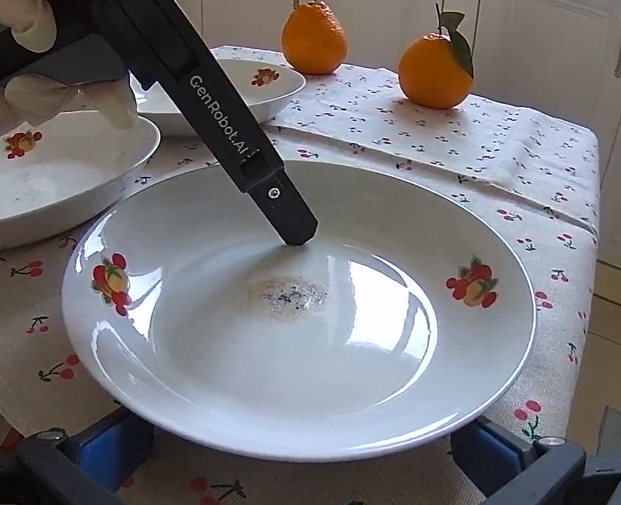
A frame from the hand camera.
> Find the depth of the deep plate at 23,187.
Roughly 291 mm
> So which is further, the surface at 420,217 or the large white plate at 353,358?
The surface at 420,217
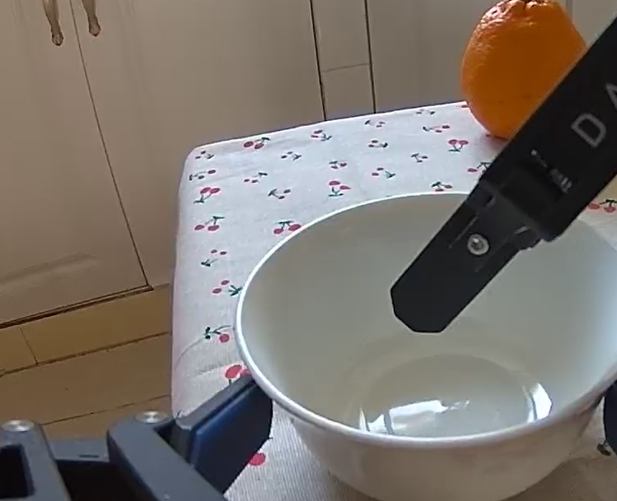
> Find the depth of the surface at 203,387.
Roughly 219 mm
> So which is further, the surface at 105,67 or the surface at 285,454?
The surface at 105,67
